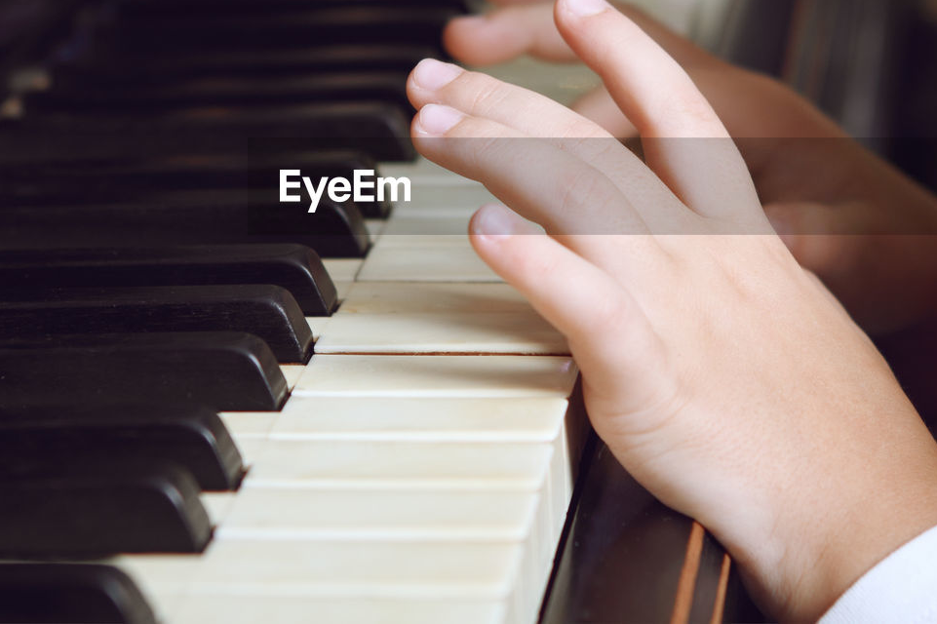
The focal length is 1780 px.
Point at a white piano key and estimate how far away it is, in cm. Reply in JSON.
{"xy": [359, 568], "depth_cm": 26.4}
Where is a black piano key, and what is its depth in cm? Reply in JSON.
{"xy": [104, 269], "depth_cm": 33.2}
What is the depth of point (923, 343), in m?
0.394
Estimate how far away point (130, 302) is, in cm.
31.7
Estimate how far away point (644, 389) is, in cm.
28.9
